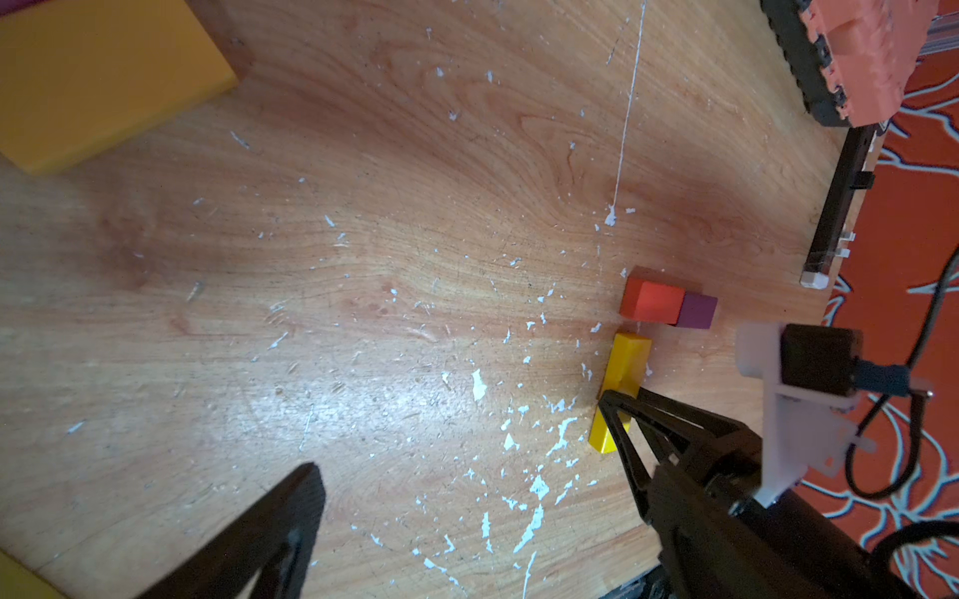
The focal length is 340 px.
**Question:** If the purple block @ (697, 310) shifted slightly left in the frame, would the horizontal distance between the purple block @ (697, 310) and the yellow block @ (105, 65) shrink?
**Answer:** yes

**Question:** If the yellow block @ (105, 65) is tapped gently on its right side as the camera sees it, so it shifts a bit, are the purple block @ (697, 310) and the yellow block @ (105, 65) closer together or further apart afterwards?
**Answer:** further apart

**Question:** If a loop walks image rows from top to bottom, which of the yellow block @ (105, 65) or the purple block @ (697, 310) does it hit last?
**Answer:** the purple block

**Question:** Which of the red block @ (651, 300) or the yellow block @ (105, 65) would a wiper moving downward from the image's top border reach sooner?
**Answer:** the yellow block

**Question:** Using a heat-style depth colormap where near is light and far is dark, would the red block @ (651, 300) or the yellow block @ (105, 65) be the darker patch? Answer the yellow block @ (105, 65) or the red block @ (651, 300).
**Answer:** the red block

